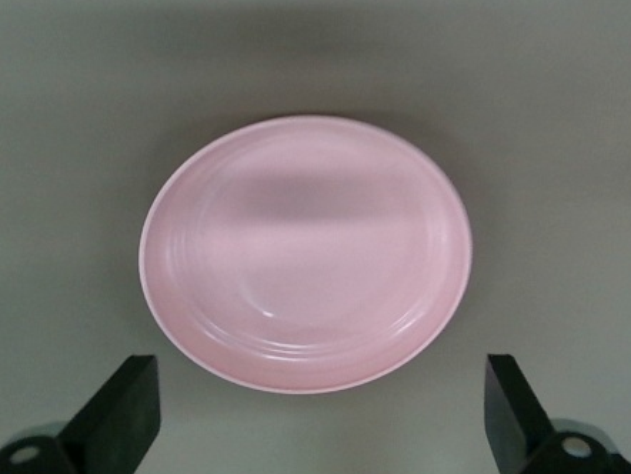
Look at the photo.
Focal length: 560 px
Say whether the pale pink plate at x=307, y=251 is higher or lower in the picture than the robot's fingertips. higher
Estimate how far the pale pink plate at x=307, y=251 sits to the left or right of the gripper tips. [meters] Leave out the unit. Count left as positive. 0.022
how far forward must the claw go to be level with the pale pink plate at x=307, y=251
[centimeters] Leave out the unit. 18.7
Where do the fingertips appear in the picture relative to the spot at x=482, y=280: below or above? below
